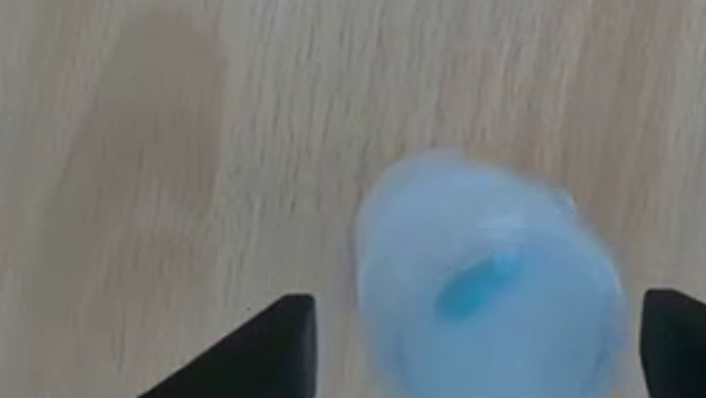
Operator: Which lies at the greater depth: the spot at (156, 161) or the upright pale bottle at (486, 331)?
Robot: the spot at (156, 161)
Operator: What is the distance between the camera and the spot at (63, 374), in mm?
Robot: About 158 millimeters from the camera.
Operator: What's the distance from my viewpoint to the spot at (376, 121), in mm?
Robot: Approximately 152 millimeters.
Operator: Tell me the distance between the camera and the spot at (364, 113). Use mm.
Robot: I'd say 151 millimeters.
